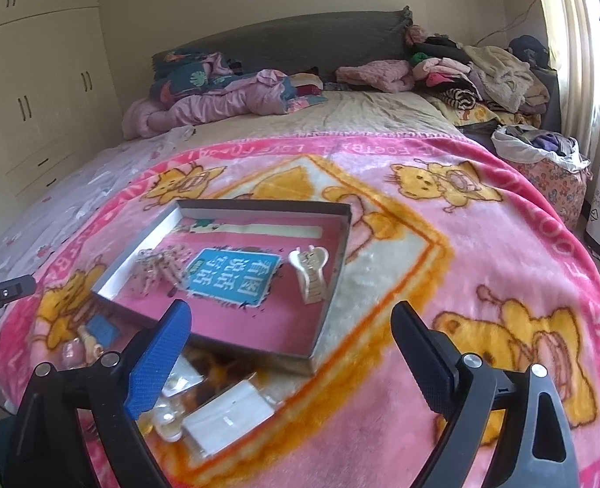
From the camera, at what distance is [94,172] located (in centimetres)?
95.6

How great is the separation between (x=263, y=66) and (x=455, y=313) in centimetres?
208.2

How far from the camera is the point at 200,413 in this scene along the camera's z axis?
176mm

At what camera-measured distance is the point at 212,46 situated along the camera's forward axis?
166.2cm

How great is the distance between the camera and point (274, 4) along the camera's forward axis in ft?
4.932

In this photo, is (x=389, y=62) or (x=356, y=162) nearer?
(x=356, y=162)

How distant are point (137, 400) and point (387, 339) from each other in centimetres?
21.6

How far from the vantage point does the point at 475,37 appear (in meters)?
1.331

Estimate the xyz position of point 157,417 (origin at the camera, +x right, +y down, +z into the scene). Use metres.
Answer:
(-0.114, 0.144, 0.164)

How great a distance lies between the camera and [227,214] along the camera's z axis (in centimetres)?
42.4

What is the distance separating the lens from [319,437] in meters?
0.173

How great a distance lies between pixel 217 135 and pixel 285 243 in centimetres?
83.2

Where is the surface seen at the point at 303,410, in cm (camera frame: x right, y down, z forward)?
(0.4, 13.8, 19.4)

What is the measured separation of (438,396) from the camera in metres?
0.067

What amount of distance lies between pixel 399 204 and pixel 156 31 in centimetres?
275.5

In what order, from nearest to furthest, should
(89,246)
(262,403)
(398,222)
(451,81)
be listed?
1. (262,403)
2. (398,222)
3. (89,246)
4. (451,81)

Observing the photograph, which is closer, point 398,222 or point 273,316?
point 273,316

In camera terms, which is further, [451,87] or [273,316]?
[451,87]

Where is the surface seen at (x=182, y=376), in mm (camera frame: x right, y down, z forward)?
(-105, 121, 207)

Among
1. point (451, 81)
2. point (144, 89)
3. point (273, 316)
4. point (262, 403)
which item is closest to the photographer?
point (262, 403)

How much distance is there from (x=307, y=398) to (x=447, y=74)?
63.94 inches

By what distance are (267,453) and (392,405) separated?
0.352 feet

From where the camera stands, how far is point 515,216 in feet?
1.080
